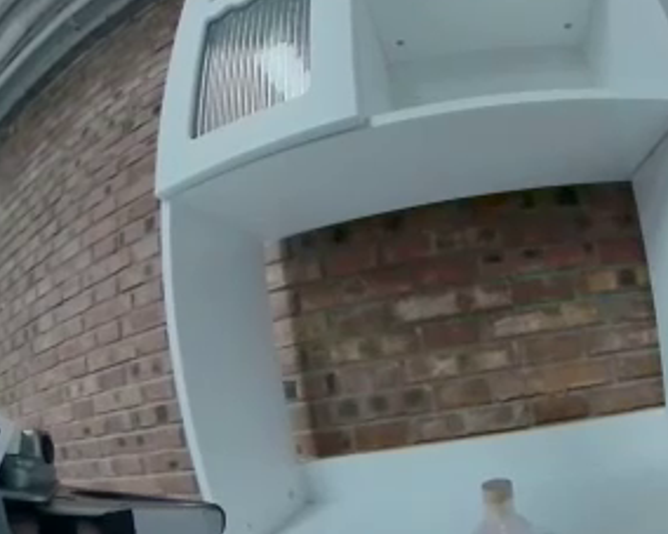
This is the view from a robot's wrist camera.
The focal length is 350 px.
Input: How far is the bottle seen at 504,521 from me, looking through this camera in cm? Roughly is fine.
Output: 23 cm
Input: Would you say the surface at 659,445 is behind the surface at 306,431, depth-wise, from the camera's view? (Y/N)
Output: N
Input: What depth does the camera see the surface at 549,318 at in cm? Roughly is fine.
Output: 56 cm
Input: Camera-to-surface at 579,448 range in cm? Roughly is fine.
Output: 42 cm
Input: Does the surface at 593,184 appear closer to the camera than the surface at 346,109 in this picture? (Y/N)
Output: N
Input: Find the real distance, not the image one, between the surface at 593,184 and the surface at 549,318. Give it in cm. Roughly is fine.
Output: 29 cm
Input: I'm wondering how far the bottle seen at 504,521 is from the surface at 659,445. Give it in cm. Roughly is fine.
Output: 40 cm
